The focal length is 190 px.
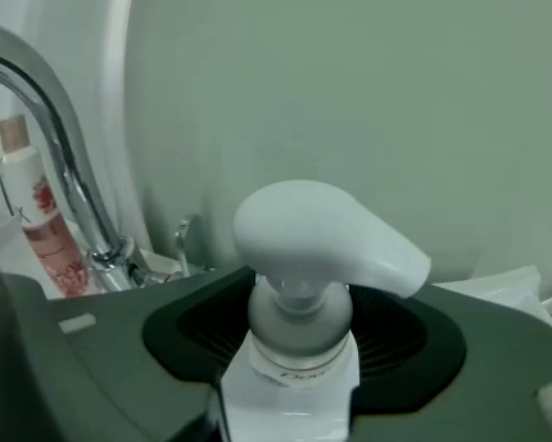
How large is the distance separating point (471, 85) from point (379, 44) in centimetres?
14.9

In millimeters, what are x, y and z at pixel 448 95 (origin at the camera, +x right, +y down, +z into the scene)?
(228, -156, 160)

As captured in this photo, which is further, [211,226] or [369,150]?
[211,226]

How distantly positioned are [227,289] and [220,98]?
0.838 feet

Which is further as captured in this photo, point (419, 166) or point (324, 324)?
point (419, 166)

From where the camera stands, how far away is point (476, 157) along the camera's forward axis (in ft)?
0.618

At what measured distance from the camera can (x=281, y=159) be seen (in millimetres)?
264

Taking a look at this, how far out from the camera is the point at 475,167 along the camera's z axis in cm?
19.6

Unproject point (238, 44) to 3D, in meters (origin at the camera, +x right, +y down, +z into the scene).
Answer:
(-0.059, -0.226, 0.189)

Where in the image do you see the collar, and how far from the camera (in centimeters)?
(301, 332), 8.4 centimeters

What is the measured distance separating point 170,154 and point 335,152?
0.271 meters

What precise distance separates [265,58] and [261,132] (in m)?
0.101

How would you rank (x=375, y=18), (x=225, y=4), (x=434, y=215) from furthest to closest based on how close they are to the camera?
(x=434, y=215) > (x=225, y=4) > (x=375, y=18)

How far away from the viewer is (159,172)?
1.070 feet

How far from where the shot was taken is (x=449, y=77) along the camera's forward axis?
14.6 centimetres

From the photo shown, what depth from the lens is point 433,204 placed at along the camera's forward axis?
0.796 feet

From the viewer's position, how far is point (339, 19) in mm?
146

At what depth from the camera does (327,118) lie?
0.220 metres
